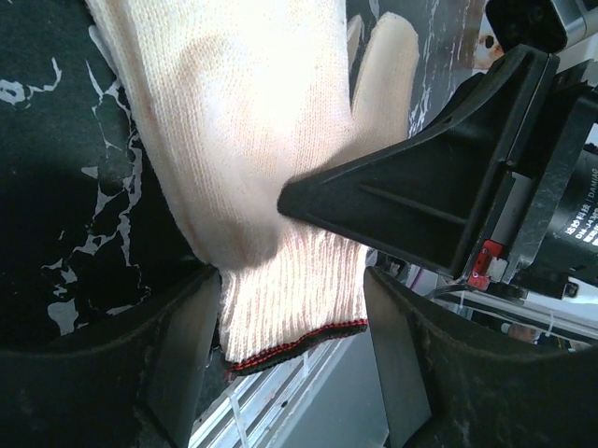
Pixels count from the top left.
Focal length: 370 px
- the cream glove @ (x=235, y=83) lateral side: Left.
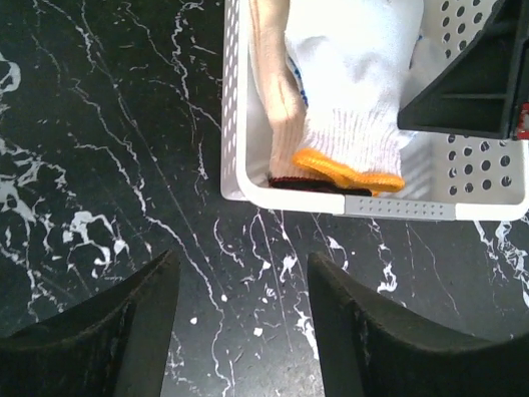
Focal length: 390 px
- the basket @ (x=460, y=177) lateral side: Right.
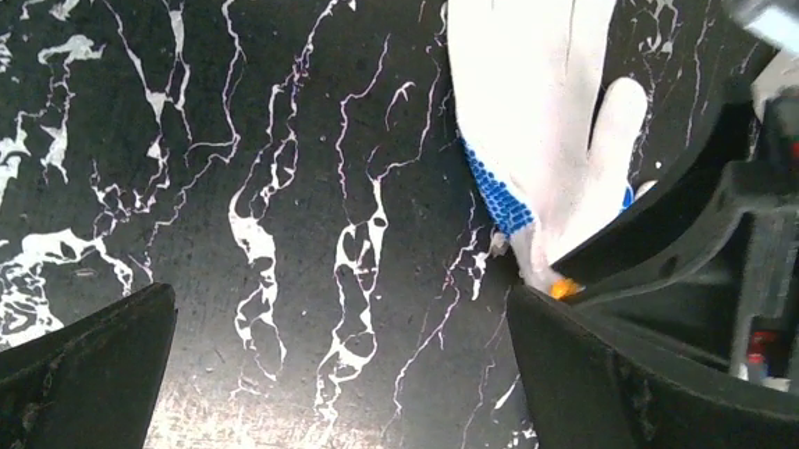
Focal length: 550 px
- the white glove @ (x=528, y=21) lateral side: Right.
